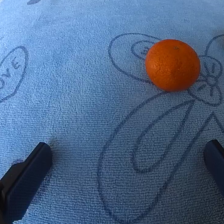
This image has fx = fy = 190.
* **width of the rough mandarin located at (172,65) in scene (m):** 0.04
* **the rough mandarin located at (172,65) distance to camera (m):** 0.12
